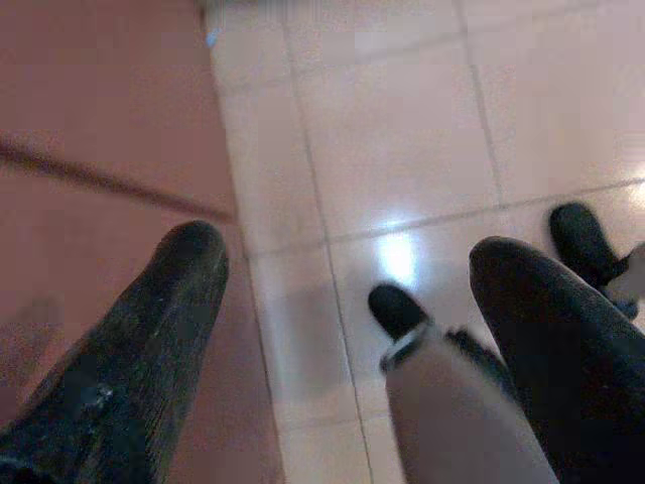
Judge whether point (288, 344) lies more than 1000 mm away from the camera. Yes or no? No.
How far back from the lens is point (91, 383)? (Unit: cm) 5.5 cm.
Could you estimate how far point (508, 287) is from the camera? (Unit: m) 0.087 m.
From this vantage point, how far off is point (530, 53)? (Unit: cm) 63.3 cm.
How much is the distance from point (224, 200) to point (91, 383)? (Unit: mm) 575 mm.
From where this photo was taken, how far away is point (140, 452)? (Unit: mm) 61 mm.
